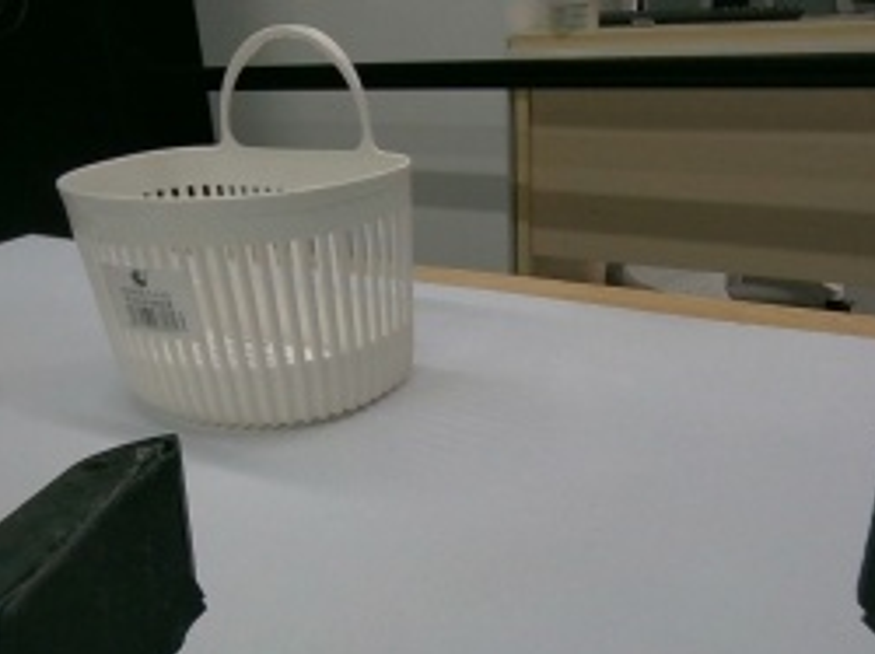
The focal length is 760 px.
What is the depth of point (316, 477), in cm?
29.4
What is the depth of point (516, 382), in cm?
36.2
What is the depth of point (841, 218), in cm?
131.0
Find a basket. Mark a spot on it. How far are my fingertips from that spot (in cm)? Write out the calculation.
Where the fingertips would meet: at (516, 464), depth ≈ 11.2 cm
Basket: at (246, 288), depth ≈ 29.6 cm
Ahead = object depth - fingertip depth = 29.6 - 11.2 = 18.4 cm
Right of the fingertips ≈ -9.0 cm
Down from the fingertips ≈ -5.8 cm
Straight-line distance = √(ahead² + right² + down²) = √(18.4² + (-9.0)² + (-5.8)²) = 21.3 cm
